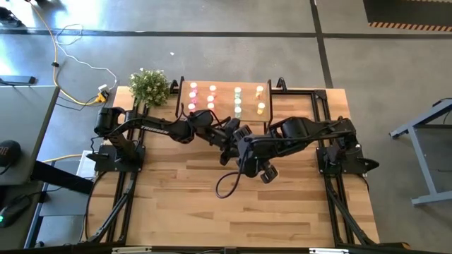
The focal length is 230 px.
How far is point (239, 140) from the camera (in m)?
0.653
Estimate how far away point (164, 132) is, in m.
0.752
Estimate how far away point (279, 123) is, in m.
0.550
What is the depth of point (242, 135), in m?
0.655
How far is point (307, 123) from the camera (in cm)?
53.9
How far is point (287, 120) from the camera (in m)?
0.543
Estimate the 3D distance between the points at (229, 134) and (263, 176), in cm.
16.7
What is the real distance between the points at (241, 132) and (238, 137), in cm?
2.0
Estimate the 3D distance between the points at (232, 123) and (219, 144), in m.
0.101
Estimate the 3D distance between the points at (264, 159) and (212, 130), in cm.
22.7
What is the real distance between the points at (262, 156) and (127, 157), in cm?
61.2
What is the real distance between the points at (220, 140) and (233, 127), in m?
0.085
